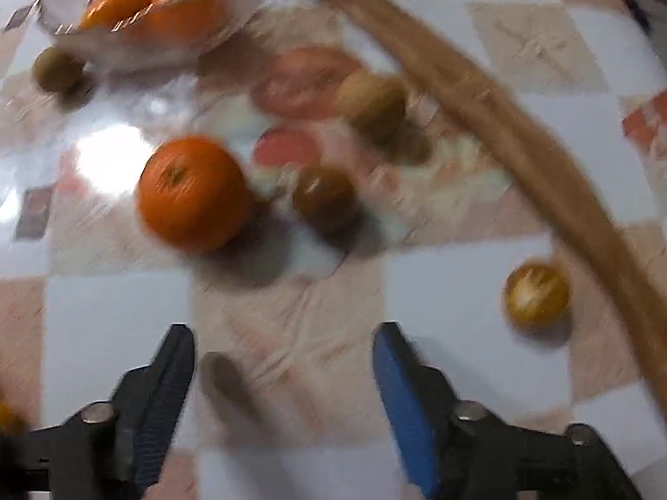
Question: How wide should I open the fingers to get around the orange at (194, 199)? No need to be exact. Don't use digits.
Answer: four centimetres

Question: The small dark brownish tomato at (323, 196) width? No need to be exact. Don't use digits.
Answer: two centimetres

